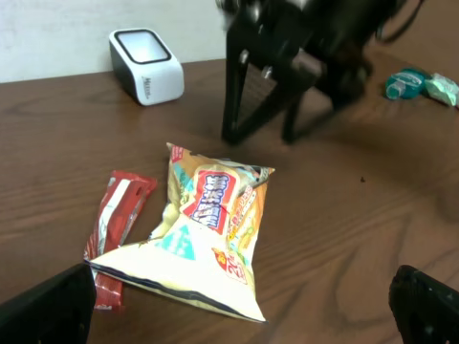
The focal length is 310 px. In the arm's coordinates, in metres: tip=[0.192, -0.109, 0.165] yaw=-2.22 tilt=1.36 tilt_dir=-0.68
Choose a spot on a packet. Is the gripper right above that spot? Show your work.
Packet: at (190, 264)
Spot straight below the gripper: below the picture
Gap right in the picture ≈ -0.020 m
Gap up in the picture ≈ 0.085 m
Picture right, in the arm's axes = (cos(yaw), sin(yaw)) = (cos(-2.22), sin(-2.22)) = (-0.605, -0.797)
Picture up, in the arm's axes = (-sin(yaw), cos(yaw)) = (0.797, -0.605)
Move = gap right × picture right + gap up × picture up = -0.020 × (-0.605, -0.797) + 0.085 × (0.797, -0.605) = (0.080, -0.035) m
Target = tip + move = (0.192, -0.109) + (0.080, -0.035) = (0.272, -0.144) m
Length of the move = √(0.080² + (-0.035)²) = 0.087 m
Lined up (within 0.02 m)? 0.087 ≥ 0.02, so no
